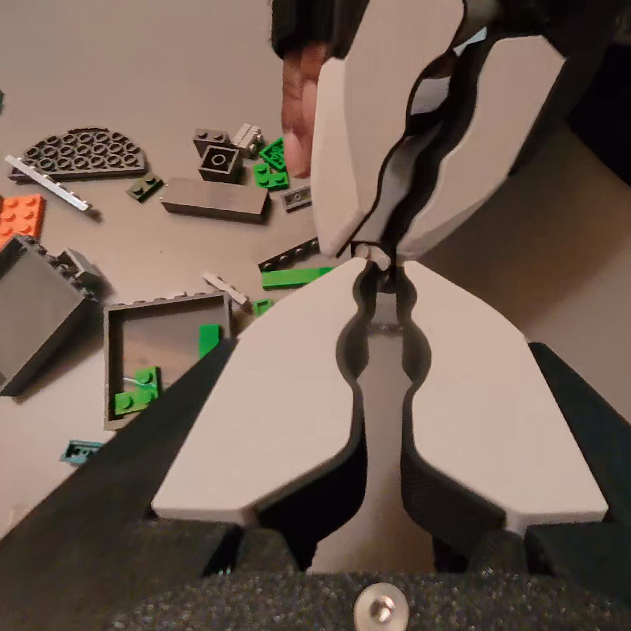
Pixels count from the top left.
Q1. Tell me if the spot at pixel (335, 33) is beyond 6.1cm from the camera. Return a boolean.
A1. True

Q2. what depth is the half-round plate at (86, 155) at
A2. 25.5cm.

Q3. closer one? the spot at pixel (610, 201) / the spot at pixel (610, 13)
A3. The spot at pixel (610, 13).

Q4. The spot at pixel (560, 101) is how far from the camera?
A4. 13.8cm.

